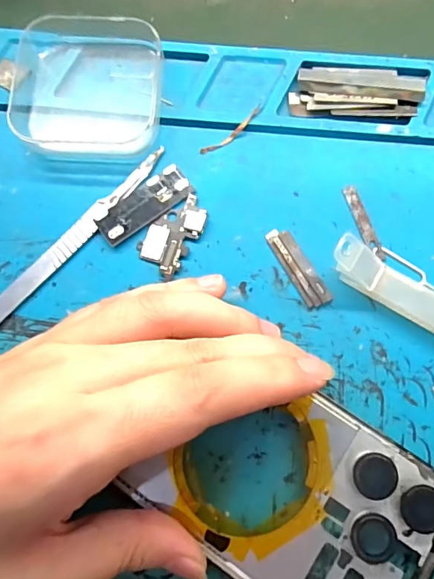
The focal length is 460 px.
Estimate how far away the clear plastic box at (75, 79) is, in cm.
20.6
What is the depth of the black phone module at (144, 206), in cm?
20.0
